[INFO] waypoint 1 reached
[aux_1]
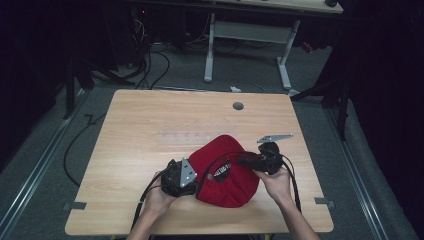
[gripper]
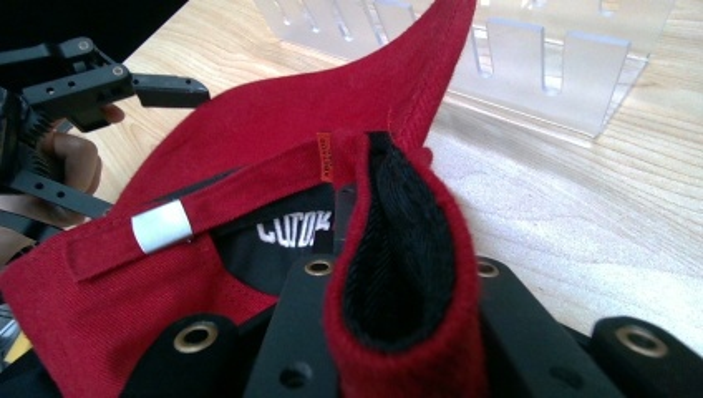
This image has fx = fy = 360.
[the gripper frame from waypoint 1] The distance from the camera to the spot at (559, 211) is 19.1 cm.
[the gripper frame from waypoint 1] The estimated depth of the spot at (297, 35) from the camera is 32.8 cm.
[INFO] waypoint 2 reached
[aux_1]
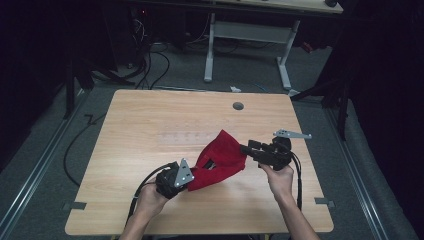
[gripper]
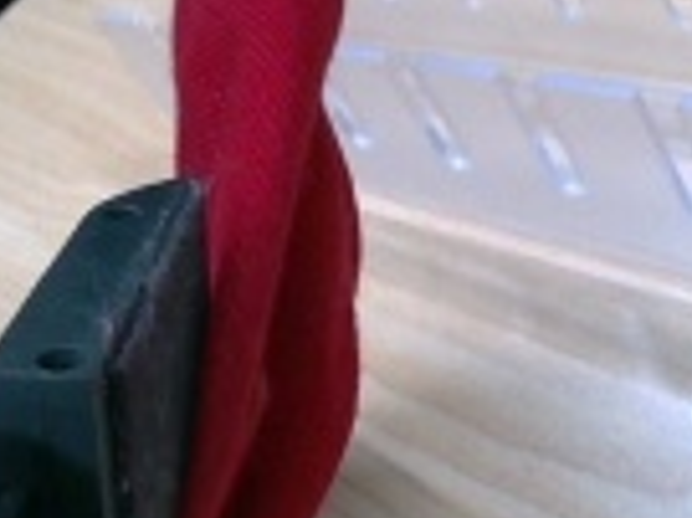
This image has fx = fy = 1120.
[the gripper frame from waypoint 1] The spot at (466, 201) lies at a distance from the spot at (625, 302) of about 8.8 cm.
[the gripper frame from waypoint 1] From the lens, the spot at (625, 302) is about 16.3 cm away.
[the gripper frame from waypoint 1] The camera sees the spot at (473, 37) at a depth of 19.7 cm.
